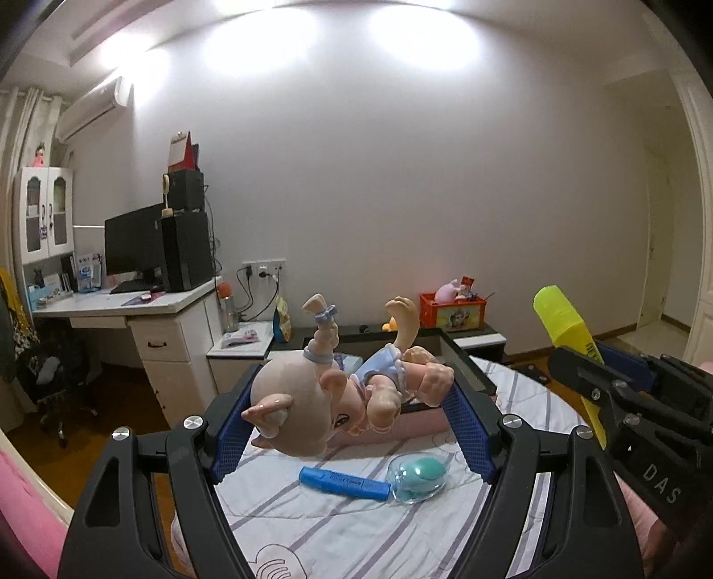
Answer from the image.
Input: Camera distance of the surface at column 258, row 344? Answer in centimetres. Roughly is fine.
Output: 123
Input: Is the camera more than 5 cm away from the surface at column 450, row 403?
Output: Yes
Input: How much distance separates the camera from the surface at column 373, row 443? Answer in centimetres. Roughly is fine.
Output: 32
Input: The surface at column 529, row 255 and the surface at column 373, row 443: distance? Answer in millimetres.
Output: 1710
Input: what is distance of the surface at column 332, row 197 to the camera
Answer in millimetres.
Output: 1370
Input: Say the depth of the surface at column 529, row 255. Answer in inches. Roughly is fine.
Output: 59
